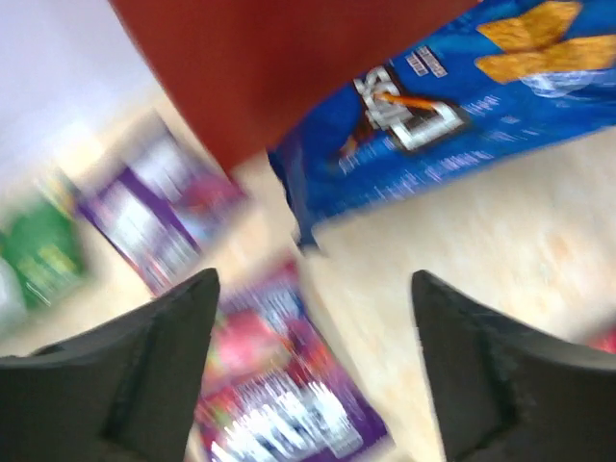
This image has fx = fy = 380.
The distance of pixel (141,441) from the red paper bag near (290,67) is about 27.9 centimetres.
From where the picture was taken, the red paper bag near (290,67) is about 29.8 centimetres away.
From the viewpoint of this photo, pixel (141,441) is 8.4 centimetres away.
Measured from the camera, pixel (375,416) sits behind pixel (470,402) by 17.9 centimetres.
